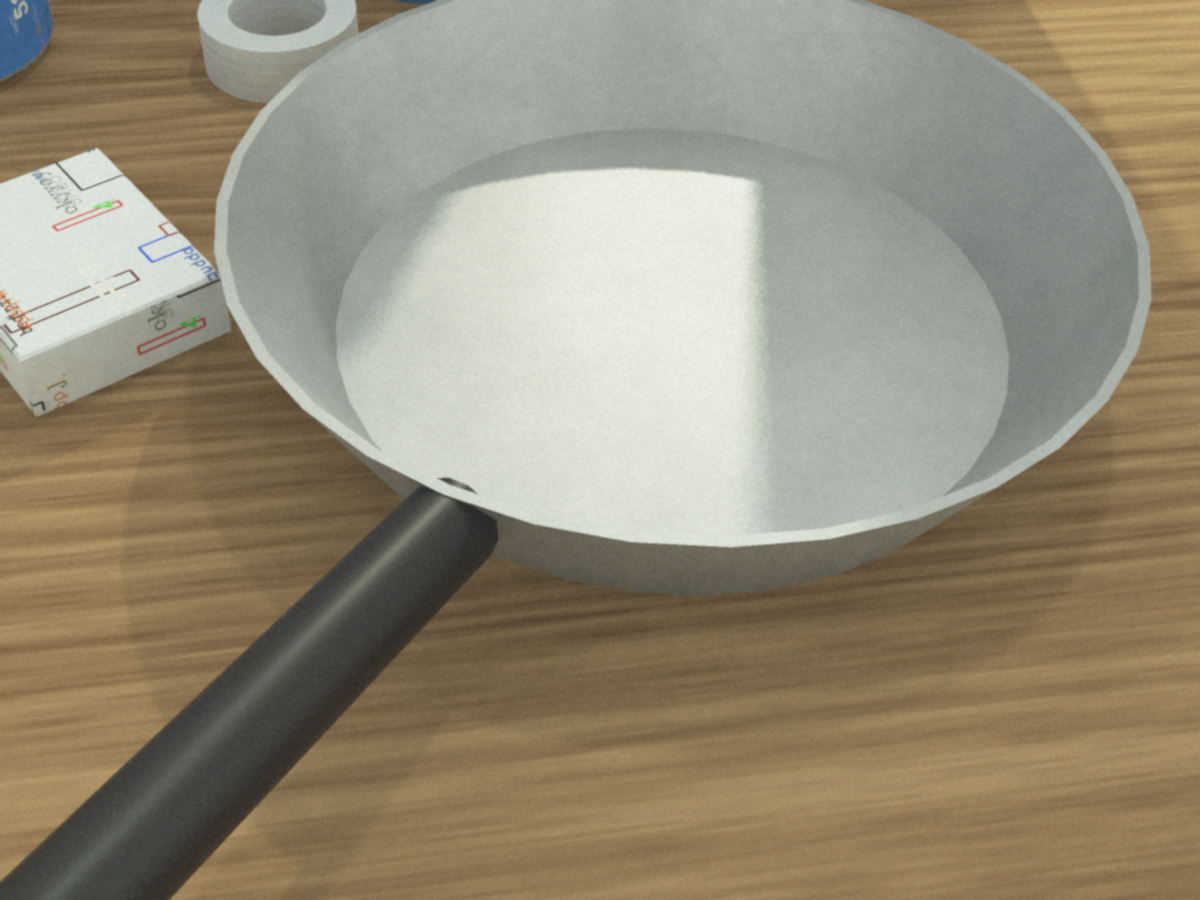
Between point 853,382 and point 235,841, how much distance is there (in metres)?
0.201

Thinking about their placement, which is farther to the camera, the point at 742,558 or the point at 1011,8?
the point at 1011,8

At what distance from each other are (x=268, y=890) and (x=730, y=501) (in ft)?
0.480

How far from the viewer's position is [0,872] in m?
0.331

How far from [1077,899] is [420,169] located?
0.280 m

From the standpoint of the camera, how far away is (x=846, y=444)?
420 millimetres

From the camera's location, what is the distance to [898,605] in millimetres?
388

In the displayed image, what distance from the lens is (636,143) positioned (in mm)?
512

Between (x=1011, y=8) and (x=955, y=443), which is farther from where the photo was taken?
(x=1011, y=8)

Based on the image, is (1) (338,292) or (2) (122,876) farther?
(1) (338,292)

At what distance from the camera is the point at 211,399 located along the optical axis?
43.0 centimetres

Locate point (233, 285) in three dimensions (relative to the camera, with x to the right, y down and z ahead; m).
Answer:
(-0.089, -0.040, 0.394)

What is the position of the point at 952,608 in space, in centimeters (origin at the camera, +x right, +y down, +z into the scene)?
(8.4, 3.8, 38.8)

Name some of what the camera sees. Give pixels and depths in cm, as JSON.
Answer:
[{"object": "box", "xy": [94, 283], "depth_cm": 42.9}]

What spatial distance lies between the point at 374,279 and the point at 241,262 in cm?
5.9

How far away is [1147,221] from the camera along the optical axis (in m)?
0.499

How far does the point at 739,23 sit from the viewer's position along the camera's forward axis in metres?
0.508

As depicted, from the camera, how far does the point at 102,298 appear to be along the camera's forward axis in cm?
42.5
